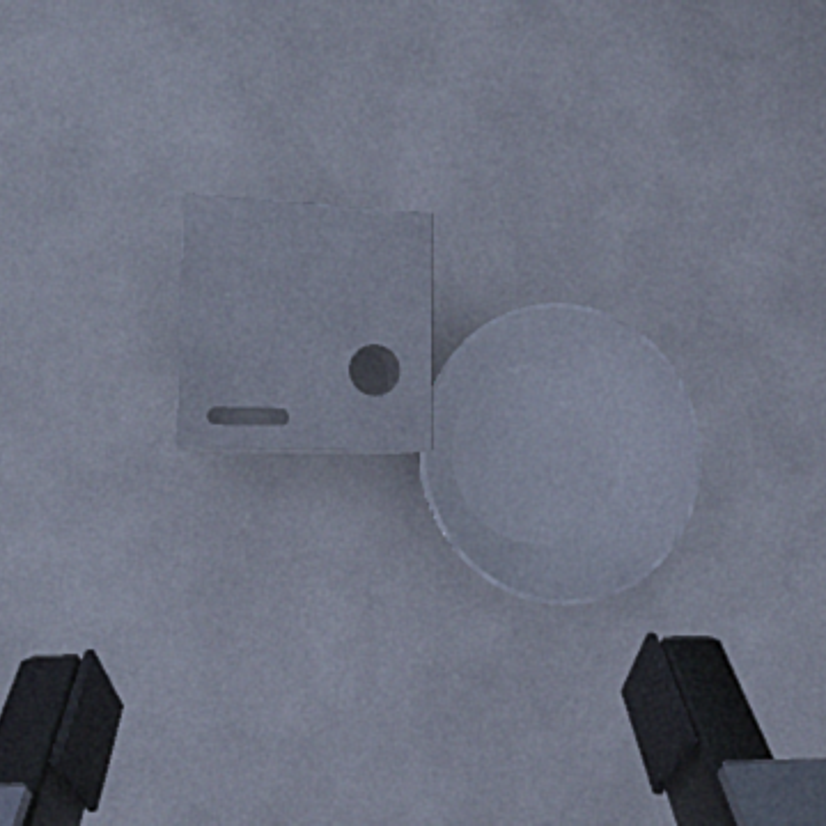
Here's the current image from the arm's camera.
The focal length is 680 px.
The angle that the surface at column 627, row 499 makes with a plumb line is 49°.
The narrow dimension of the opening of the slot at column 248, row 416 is 0.6 cm.
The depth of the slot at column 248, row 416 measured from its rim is 0.7 cm.
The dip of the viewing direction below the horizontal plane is 75°.
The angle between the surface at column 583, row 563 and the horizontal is 48°.
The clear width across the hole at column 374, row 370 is 1.8 cm.
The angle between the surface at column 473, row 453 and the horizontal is 0°.
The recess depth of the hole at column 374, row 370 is 2.0 cm.
